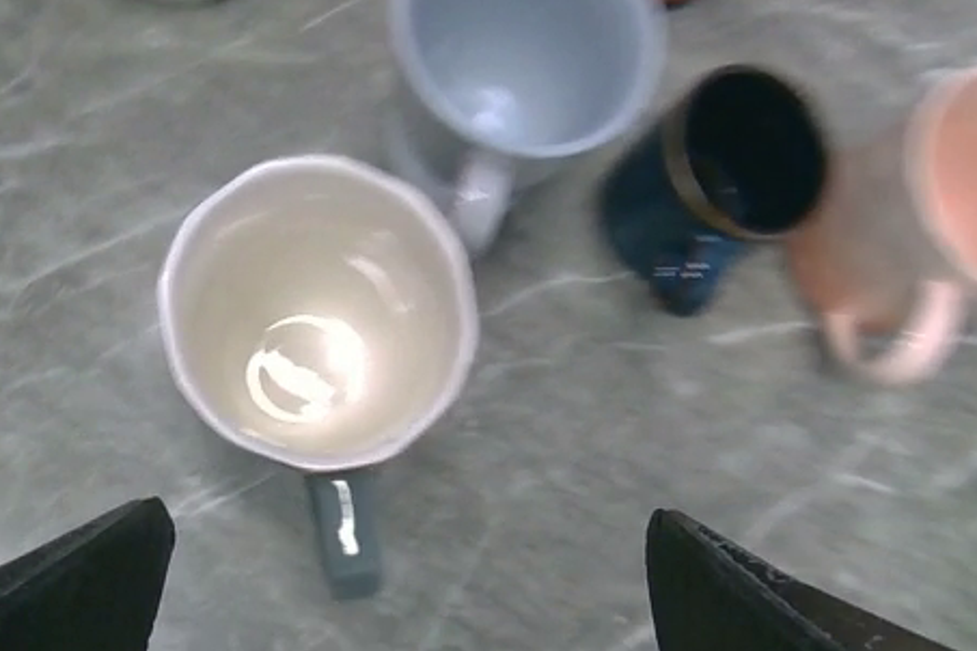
(1) If a text caption were centered exactly between the light blue mug seen at 525,14 and the dark blue mug seen at 727,171, on which side of the caption would the light blue mug seen at 525,14 be: right or left?
(a) left
(b) right
Solution: a
(2) If a person looks straight into the lens, is the light blue mug seen at 525,14 on their right side relative to the dark blue mug seen at 727,171?
(a) no
(b) yes
Solution: b
(3) After mirroring the image top-to-bottom, which would appear higher, the dark blue mug seen at 727,171 or the light blue mug seen at 525,14?
(a) the light blue mug
(b) the dark blue mug
Solution: b
